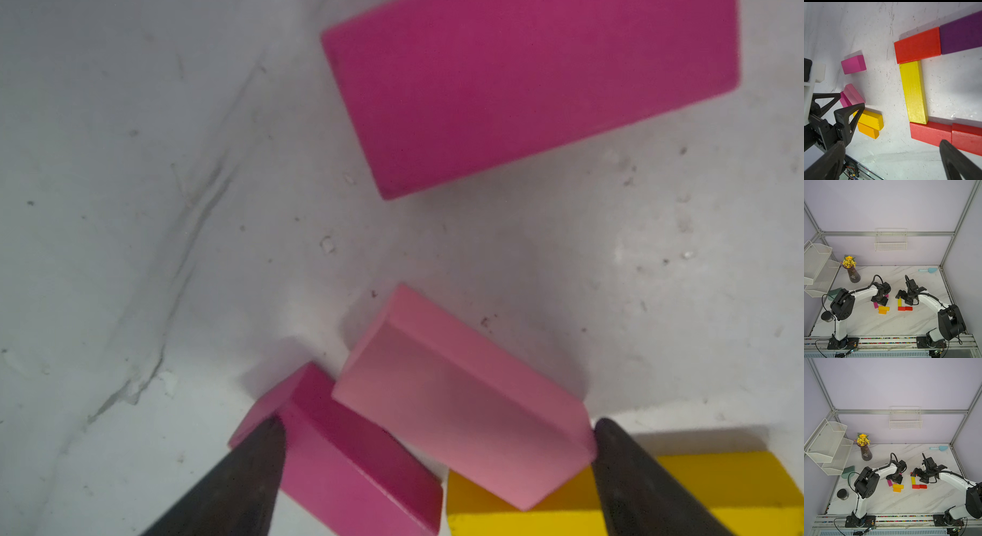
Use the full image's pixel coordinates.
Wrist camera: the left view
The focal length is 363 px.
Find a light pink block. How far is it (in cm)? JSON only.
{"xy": [459, 407], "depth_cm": 8.8}
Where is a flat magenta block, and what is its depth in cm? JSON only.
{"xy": [531, 49], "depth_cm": 5.6}
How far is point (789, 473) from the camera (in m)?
0.10
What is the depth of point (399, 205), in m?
0.08
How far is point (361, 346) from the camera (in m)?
0.09
